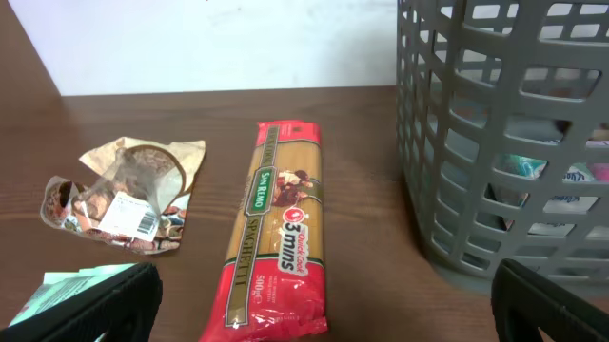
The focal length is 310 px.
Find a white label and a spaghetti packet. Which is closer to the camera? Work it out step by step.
White label: at (129, 219), depth ≈ 30.6 cm
Spaghetti packet: at (269, 303), depth ≈ 22.5 cm
Depths: 22.5 < 30.6
Closer: spaghetti packet
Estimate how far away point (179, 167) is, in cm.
39.7
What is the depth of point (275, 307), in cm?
22.3
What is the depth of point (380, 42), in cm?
55.0
